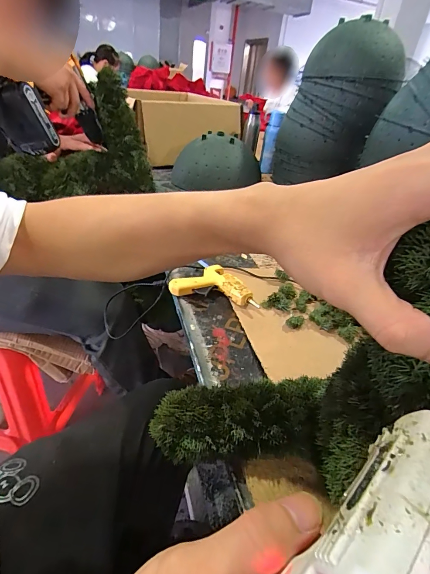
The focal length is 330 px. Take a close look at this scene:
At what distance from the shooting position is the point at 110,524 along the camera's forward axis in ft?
1.262

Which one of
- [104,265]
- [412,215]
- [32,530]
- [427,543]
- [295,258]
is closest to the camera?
[427,543]

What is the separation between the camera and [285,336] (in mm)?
515

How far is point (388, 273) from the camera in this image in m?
0.165

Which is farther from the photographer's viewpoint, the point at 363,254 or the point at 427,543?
the point at 363,254

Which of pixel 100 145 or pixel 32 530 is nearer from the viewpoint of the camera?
pixel 32 530

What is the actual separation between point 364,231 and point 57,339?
2.548ft

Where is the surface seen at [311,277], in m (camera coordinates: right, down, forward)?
(0.050, -0.005, 0.173)

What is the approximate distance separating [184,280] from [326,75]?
0.793m

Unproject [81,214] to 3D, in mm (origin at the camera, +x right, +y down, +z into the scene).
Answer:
(-114, -62, 284)

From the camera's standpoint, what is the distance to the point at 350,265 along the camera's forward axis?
0.527 ft

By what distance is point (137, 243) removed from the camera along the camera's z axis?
0.844 ft

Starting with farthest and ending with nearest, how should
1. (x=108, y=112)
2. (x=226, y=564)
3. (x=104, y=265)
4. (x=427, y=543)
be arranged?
1. (x=108, y=112)
2. (x=104, y=265)
3. (x=226, y=564)
4. (x=427, y=543)

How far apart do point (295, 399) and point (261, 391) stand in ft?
0.113

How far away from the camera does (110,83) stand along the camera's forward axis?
26.01 inches

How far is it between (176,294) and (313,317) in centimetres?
23.1

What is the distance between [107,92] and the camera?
2.212ft

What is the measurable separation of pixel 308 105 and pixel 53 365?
1.045m

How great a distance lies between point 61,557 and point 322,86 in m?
1.182

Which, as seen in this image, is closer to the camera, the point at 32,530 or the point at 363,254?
the point at 363,254

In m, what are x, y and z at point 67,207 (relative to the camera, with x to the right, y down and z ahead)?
(-0.130, -0.070, 0.295)

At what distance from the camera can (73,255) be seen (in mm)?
283

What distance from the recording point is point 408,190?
14.4 cm
